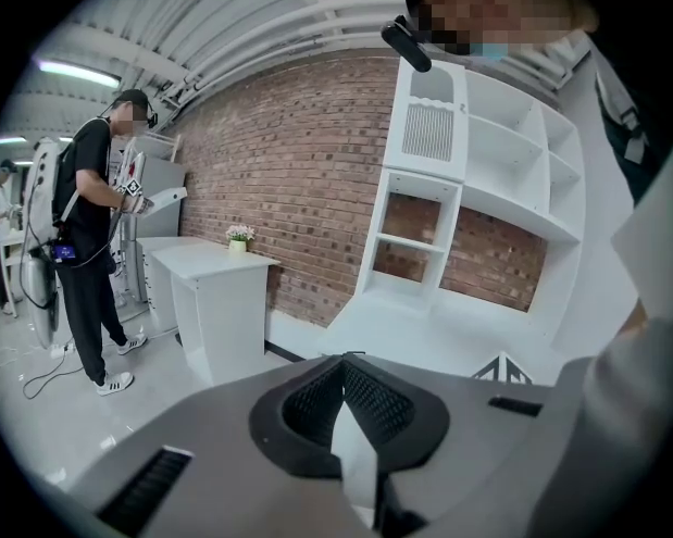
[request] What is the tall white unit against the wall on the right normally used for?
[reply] Storing and displaying things
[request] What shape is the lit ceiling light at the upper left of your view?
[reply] It is a long, narrow strip.
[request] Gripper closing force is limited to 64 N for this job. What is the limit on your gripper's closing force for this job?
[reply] 64 N
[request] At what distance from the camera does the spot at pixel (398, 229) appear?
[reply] 31.7 in
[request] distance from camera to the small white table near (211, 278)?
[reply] 23.6 in
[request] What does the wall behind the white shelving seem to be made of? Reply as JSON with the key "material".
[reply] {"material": "brick"}
